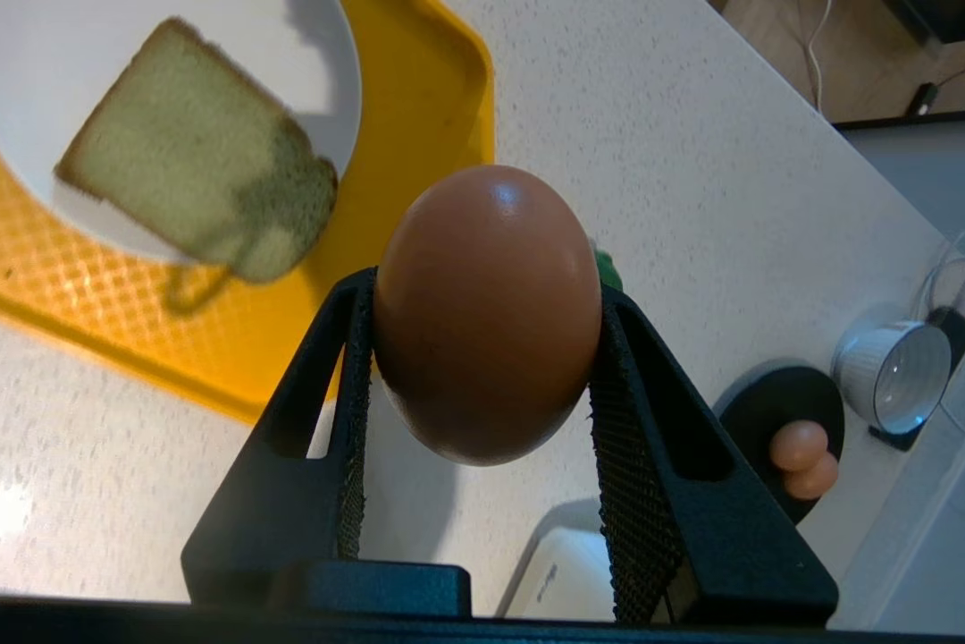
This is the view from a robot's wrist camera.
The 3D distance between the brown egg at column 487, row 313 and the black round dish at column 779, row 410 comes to 61.7 cm.
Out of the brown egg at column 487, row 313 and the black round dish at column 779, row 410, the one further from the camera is the black round dish.
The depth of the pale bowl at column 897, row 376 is 60.1 cm.
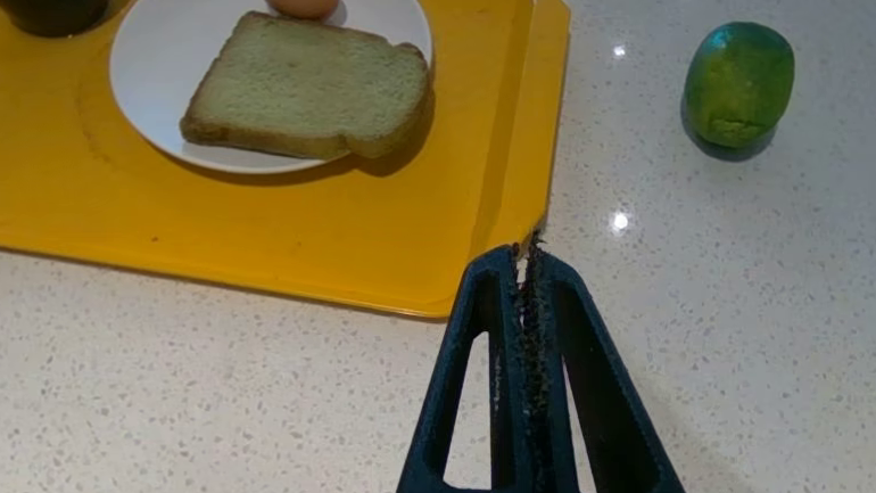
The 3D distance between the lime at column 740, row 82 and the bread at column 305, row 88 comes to 25.5 cm.
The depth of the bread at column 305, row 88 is 43.5 cm.
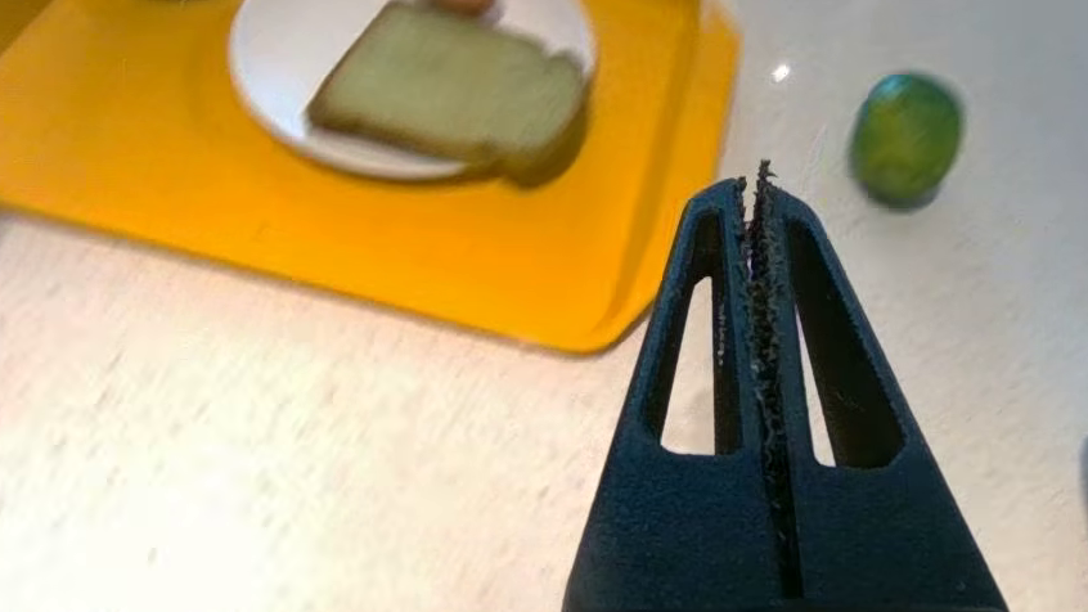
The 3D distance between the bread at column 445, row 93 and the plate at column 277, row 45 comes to 10.7 cm.
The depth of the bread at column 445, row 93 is 44.8 cm.
